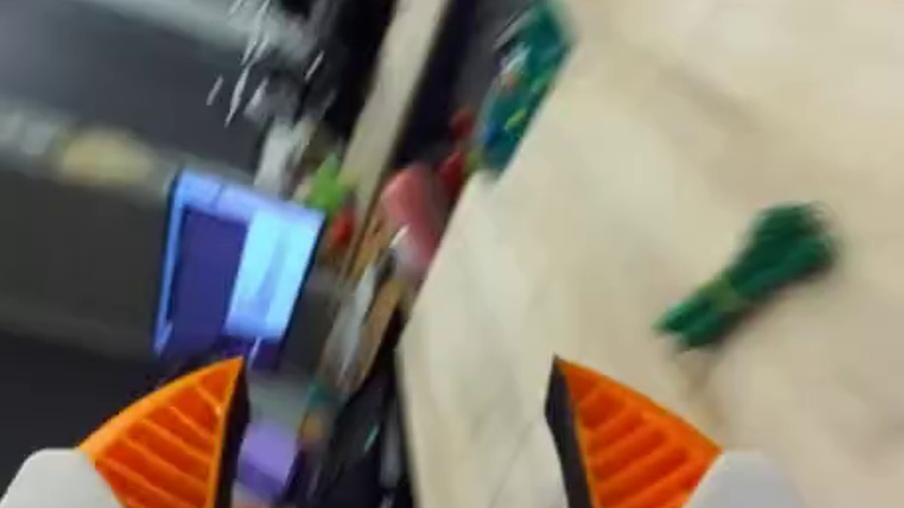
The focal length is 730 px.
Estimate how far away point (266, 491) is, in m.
1.725
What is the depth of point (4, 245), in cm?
237.1
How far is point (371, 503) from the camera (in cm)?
97.0
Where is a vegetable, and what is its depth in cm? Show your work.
Pixel: (748, 274)
Opposite edges: (660, 330), (824, 221)
Apparent size = sqrt((824 - 660)^2 + (330 - 221)^2) = 197 px
Real size: about 9.9 cm
Depth = focal length * real size / apparent size = 730 * 9.9 / 197 = 36.7 cm
